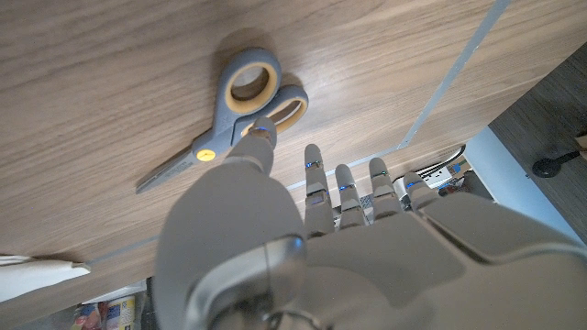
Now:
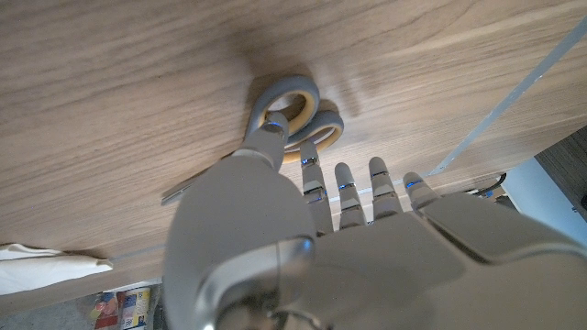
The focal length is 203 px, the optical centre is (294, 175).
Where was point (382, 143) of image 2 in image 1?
[348, 118]
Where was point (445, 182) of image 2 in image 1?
[412, 157]
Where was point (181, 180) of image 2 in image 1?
[154, 165]
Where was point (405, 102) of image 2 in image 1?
[363, 74]
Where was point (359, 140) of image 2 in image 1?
[327, 115]
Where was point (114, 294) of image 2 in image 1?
[95, 306]
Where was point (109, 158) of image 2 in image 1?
[75, 144]
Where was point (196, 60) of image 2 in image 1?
[156, 34]
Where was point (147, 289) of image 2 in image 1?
[131, 297]
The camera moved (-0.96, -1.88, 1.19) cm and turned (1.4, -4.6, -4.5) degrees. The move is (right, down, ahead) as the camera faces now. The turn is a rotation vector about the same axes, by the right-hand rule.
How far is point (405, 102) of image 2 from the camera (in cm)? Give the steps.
Same point in image 1: (363, 74)
Lens distortion: small, but non-square pixels can throw off triangulation
Depth: about 17.9 cm
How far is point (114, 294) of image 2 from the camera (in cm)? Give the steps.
Same point in image 1: (95, 306)
Lens distortion: small, but non-square pixels can throw off triangulation
Depth: about 85.8 cm
